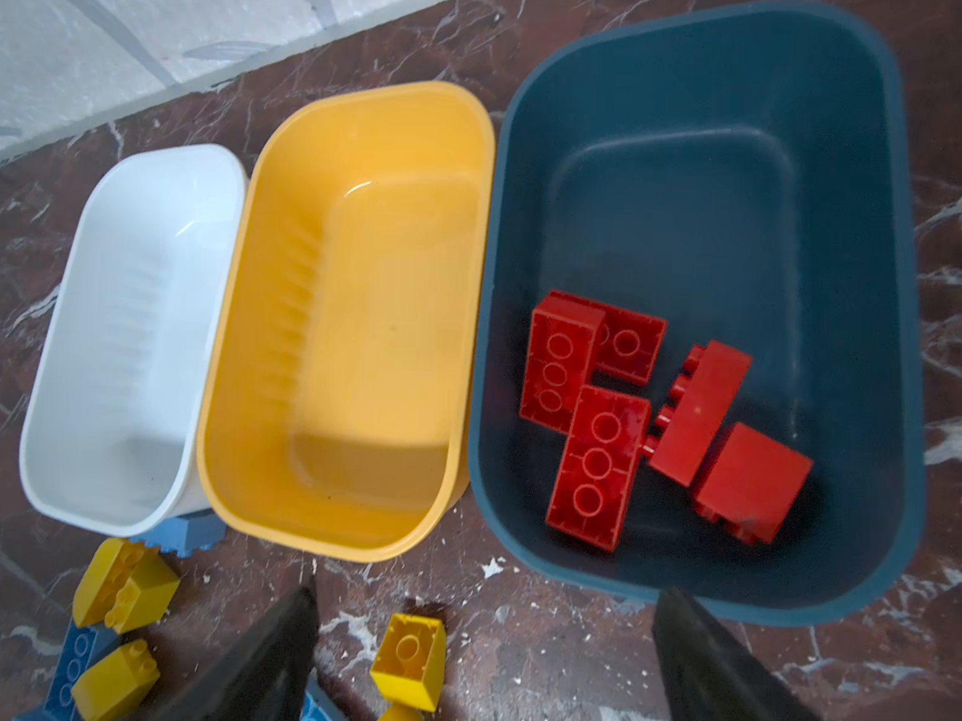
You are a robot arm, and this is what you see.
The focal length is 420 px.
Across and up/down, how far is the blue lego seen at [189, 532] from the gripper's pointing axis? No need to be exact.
left by 19 cm, then down by 13 cm
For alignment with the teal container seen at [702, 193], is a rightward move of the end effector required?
yes
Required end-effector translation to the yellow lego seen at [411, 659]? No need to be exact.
left by 4 cm, then down by 15 cm, then forward by 8 cm
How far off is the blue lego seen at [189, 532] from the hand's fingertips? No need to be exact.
27 cm
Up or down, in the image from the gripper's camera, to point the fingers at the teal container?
up
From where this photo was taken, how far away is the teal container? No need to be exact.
24 cm
